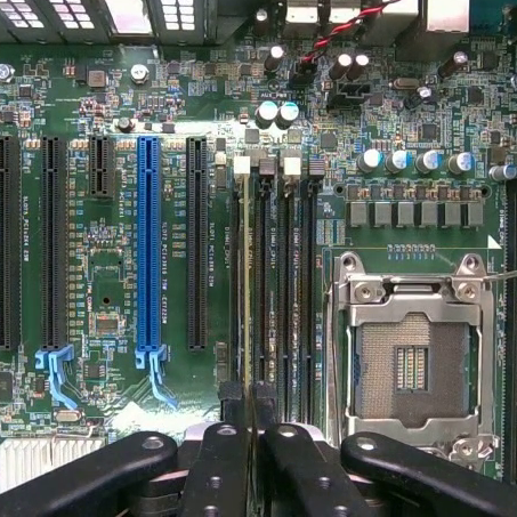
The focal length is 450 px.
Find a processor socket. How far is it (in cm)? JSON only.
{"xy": [411, 350], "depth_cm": 19.8}
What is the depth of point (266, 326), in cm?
19.7
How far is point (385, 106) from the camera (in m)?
0.200
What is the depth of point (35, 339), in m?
0.196
